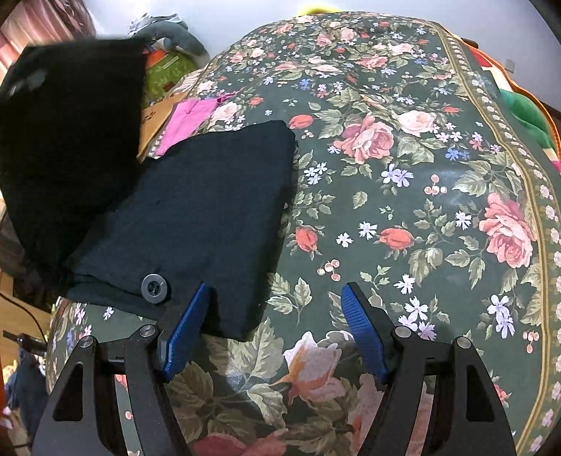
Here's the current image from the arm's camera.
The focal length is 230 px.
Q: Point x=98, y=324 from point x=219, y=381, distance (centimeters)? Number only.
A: 10.1
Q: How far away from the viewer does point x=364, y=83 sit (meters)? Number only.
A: 0.286
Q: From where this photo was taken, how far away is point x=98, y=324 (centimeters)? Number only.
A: 10.9
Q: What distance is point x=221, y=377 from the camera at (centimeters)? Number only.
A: 8.8
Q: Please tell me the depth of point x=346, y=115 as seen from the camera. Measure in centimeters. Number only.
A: 22.8
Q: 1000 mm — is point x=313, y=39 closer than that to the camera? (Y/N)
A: Y.
